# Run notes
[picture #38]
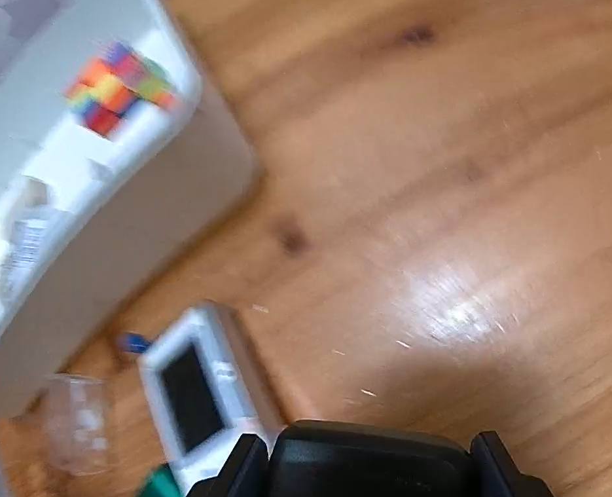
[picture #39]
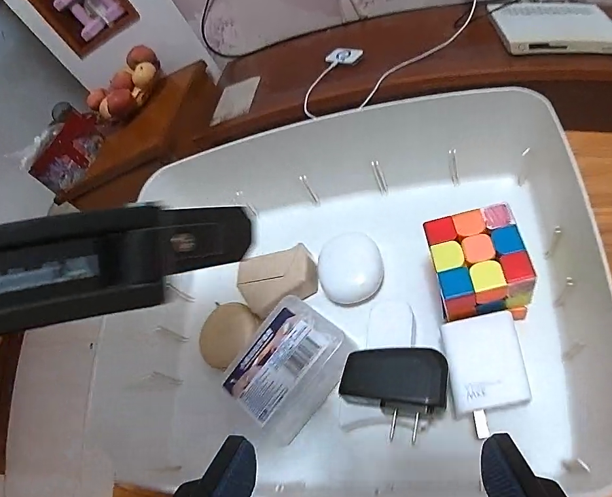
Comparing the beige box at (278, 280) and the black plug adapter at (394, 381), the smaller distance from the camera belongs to the black plug adapter.
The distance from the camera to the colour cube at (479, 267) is 203 millimeters.
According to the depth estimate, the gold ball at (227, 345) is 288 millimeters from the camera.
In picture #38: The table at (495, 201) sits 155 millimeters from the camera.
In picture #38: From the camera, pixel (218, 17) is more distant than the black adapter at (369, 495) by 177 millimeters.
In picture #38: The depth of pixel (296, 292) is 176 millimeters.
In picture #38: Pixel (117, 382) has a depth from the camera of 203 millimeters.
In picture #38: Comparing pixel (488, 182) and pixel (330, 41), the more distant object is pixel (330, 41).
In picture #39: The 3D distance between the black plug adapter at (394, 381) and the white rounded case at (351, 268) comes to 94 millimeters.
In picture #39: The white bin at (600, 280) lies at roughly 152 millimeters from the camera.
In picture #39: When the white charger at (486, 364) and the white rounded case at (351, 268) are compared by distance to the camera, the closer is the white charger.
